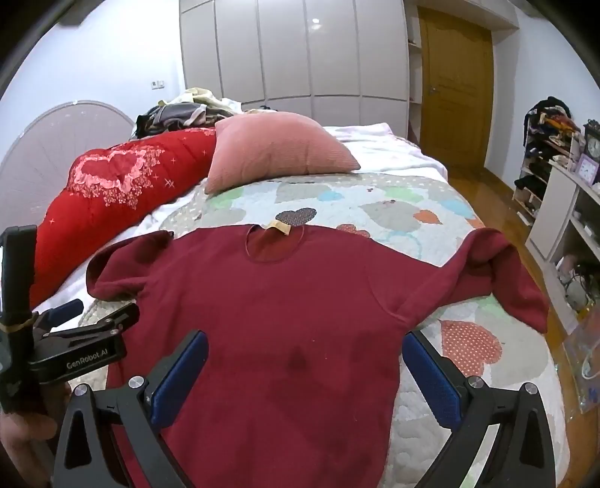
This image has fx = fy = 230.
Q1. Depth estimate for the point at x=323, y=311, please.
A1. Approximately 26.2 cm

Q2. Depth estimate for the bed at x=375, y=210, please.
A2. Approximately 43.0 cm

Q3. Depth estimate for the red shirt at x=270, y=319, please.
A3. Approximately 25.8 cm

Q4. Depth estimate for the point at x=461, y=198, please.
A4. Approximately 48.6 cm

